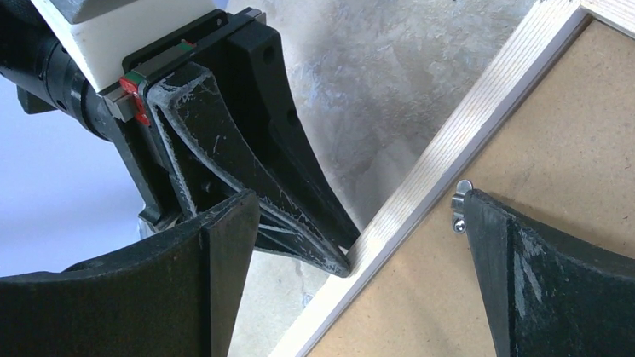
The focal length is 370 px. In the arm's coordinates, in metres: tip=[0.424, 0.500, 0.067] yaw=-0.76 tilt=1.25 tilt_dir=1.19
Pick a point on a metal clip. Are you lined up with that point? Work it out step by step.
Metal clip: pixel (460, 206)
Spot straight below the gripper: (410, 199)
Error right in the image ≈ 0.022 m
Error up in the image ≈ -0.004 m
Image right, in the arm's axes = (cos(yaw), sin(yaw)) = (cos(-0.76), sin(-0.76)) = (0.725, -0.689)
Image up, in the arm's axes = (-sin(yaw), cos(yaw)) = (0.689, 0.725)
Move = error right × image right + error up × image up = 0.022 × (0.725, -0.689) + (-0.004) × (0.689, 0.725) = (0.013, -0.018) m
New position = tip + move = (0.424, 0.500) + (0.013, -0.018) = (0.437, 0.482) m
Length of the move = √(0.013² + (-0.018)²) = 0.022 m
Lined up (within 0.02 m)? 0.022 ≥ 0.02, so no
